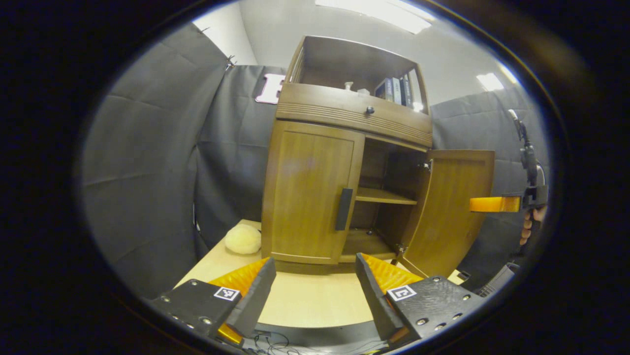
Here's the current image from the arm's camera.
[request] Estimate how far the spot at pixel (374, 217) lies from the spot at pixel (253, 211) in the physical scene. Round it. Reply in plain English.
[reply] The straight-line distance between the spot at pixel (253, 211) and the spot at pixel (374, 217) is 60 cm.
[request] Estimate how far the spot at pixel (293, 170) lies from the spot at pixel (325, 194) in the physical scene. Round it. Reply in plain English.
[reply] The straight-line distance between the spot at pixel (325, 194) and the spot at pixel (293, 170) is 10 cm.
[request] Estimate how far the spot at pixel (237, 182) lies from the spot at pixel (313, 256) in the physical scene. Round it. Reply in plain English.
[reply] The straight-line distance between the spot at pixel (313, 256) and the spot at pixel (237, 182) is 55 cm.
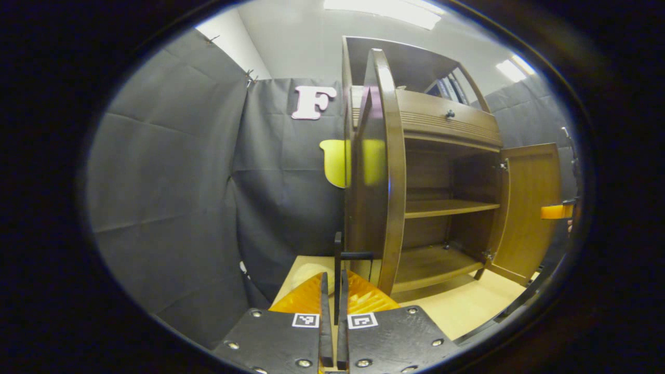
[request] Estimate how far the spot at pixel (288, 158) lies from the spot at pixel (265, 129) in the physical scene. Round it. Reply in plain English.
[reply] The straight-line distance between the spot at pixel (265, 129) and the spot at pixel (288, 158) is 18 cm.
[request] Estimate how far the spot at pixel (248, 164) lies from the spot at pixel (303, 178) in the physical scene. Round it. Reply in plain English.
[reply] The straight-line distance between the spot at pixel (303, 178) and the spot at pixel (248, 164) is 24 cm.
[request] Estimate how far the spot at pixel (271, 201) lies from the spot at pixel (258, 139) in the physical scene. Round it. Reply in plain English.
[reply] The straight-line distance between the spot at pixel (258, 139) and the spot at pixel (271, 201) is 29 cm.
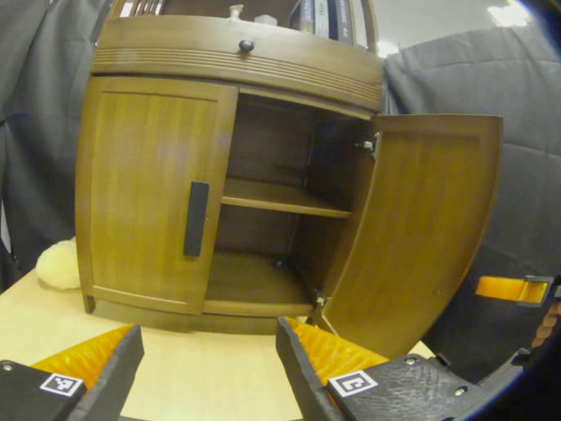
[request] Estimate how far the spot at pixel (108, 141) lies from the spot at pixel (125, 67) in the physical scene. Round it. Reply in plain English.
[reply] The straight-line distance between the spot at pixel (125, 67) and the spot at pixel (108, 141) is 13 cm.
[request] Estimate how far the spot at pixel (267, 79) lies from the spot at pixel (16, 176) in the physical scene. Round it. Reply in plain English.
[reply] The straight-line distance between the spot at pixel (16, 176) and the spot at pixel (267, 79) is 84 cm.
[request] Estimate how far the spot at pixel (245, 219) lies from the spot at pixel (66, 121) in the physical scene. Round it. Reply in plain English.
[reply] The straight-line distance between the spot at pixel (66, 121) and the spot at pixel (245, 219) is 64 cm.
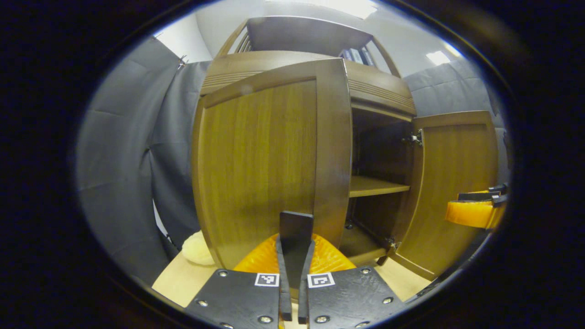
[request] Estimate how far the spot at pixel (236, 166) lies from the spot at pixel (228, 192) in the physical scene. Round it. Reply in plain English.
[reply] The straight-line distance between the spot at pixel (228, 192) and the spot at pixel (236, 166) is 4 cm.
[request] Estimate how far the spot at pixel (277, 268) lies from the spot at pixel (314, 211) in the physical scene. Round it. Reply in plain English.
[reply] The straight-line distance between the spot at pixel (314, 211) and the spot at pixel (277, 268) is 7 cm.
[request] Estimate how far the spot at pixel (245, 217) lies from the spot at pixel (299, 82) in the physical scene. Round it. Reply in plain English.
[reply] The straight-line distance between the spot at pixel (299, 82) and the spot at pixel (245, 217) is 18 cm.
